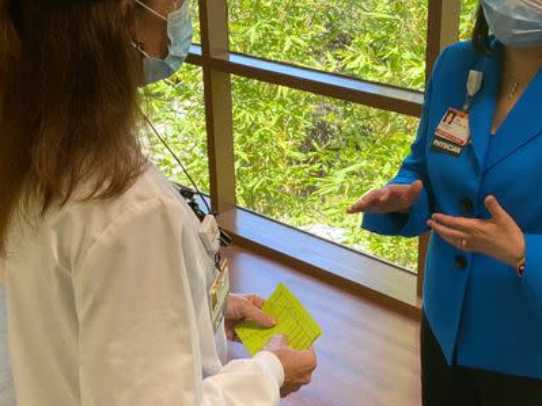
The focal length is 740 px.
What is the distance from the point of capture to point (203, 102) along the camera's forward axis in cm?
393

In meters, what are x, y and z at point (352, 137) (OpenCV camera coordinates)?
(0.44, -0.35, 3.99)

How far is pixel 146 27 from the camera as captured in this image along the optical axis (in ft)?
3.21

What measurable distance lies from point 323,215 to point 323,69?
1.07 m

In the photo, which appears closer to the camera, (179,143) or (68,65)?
(68,65)

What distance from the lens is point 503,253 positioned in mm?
1264

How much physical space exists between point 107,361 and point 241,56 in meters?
2.84

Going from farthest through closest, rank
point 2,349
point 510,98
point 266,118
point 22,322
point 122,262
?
point 266,118 → point 2,349 → point 510,98 → point 22,322 → point 122,262

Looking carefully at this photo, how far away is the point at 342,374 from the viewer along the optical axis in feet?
9.05

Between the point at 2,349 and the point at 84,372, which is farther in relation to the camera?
the point at 2,349

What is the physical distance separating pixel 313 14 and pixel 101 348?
315 cm

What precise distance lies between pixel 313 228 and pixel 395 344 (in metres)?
1.26

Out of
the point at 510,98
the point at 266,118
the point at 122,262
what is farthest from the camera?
the point at 266,118

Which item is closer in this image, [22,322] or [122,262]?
[122,262]

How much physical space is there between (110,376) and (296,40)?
126 inches

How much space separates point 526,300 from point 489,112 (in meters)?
0.37

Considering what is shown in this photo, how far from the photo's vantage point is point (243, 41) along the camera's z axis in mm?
4061

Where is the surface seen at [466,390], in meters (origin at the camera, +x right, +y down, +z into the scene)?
(0.40, 0.38, 1.52)

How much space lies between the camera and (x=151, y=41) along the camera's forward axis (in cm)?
100

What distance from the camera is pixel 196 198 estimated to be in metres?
1.25

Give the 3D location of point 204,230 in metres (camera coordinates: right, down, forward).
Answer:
(-0.09, 0.04, 1.08)

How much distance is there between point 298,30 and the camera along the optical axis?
3881 mm

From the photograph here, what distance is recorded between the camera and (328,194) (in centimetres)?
423
